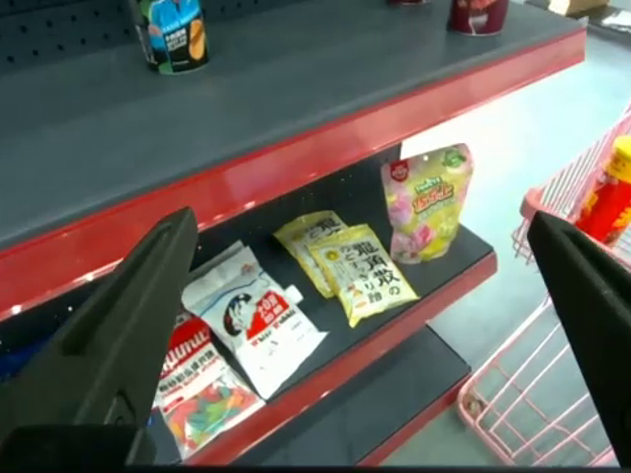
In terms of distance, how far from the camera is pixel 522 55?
45.8cm

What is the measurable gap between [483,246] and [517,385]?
51.7 centimetres

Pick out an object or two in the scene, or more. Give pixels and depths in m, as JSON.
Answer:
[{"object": "shelf", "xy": [306, 79], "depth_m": 0.410}]

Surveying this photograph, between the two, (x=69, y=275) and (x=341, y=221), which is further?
(x=341, y=221)

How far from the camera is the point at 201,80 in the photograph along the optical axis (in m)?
0.425

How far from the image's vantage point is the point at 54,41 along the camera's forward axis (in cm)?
47.1

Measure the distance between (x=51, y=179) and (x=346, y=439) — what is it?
814 millimetres

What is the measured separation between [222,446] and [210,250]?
1.073ft

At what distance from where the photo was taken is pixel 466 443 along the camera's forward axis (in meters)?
0.996

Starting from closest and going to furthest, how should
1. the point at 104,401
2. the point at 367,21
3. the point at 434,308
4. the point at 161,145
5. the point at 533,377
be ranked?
the point at 104,401
the point at 161,145
the point at 367,21
the point at 434,308
the point at 533,377

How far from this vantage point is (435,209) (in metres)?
0.718

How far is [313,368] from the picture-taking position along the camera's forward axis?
2.074 ft

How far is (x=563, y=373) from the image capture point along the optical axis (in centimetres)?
110.8

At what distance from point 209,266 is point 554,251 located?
69.6cm

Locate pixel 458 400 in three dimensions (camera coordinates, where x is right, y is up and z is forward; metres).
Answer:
(0.327, -0.377, 0.955)

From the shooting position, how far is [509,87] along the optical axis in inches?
18.18

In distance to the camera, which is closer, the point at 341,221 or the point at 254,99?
the point at 254,99

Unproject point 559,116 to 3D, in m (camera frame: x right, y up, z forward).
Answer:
(1.267, 0.625, 2.164)
